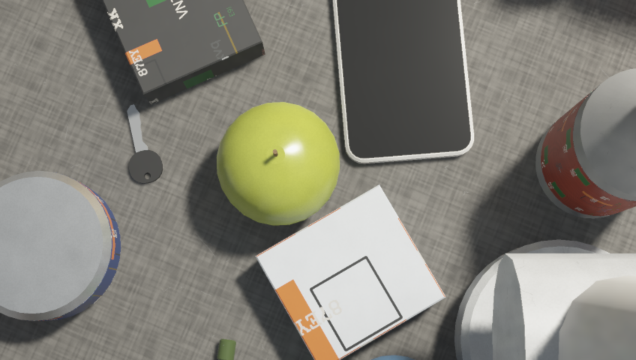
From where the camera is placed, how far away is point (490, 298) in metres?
0.56

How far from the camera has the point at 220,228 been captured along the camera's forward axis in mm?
598

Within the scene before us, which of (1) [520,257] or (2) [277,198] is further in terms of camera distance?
(2) [277,198]

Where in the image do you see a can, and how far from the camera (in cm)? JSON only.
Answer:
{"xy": [54, 246], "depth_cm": 56.2}

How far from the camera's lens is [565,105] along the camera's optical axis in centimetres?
60.7

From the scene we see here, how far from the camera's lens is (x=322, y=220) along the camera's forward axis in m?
0.57

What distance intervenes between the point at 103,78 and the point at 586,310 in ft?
1.10

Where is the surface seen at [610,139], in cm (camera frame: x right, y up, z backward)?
(14.1, 2.0, -48.2)

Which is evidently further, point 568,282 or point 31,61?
point 31,61

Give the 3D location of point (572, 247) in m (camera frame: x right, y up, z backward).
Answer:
(0.143, -0.038, -0.560)

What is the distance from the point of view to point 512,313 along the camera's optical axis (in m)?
0.46

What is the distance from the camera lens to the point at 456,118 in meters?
0.60

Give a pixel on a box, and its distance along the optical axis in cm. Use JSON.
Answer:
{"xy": [350, 277], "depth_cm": 56.4}

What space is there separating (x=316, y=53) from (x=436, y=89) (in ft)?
0.25

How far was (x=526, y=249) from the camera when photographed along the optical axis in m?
0.56

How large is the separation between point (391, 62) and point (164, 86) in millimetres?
136

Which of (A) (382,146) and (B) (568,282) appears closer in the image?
(B) (568,282)

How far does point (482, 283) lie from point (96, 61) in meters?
0.27

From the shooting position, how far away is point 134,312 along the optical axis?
1.940 feet
